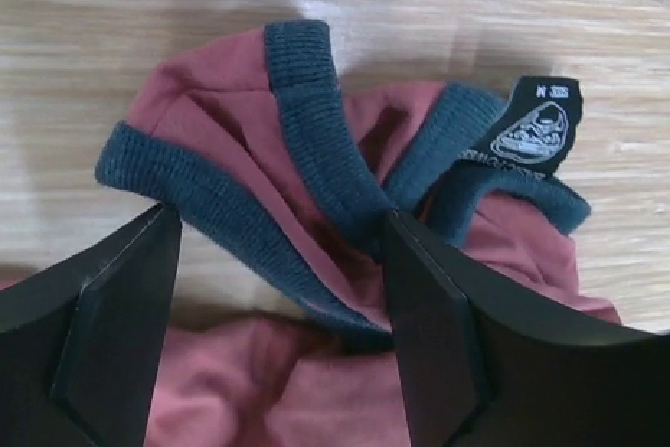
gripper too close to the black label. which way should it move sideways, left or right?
left
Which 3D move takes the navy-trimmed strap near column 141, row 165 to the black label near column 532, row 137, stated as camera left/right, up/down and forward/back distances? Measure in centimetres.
right: 10.8 cm, then up: 0.7 cm, then forward: 3.2 cm
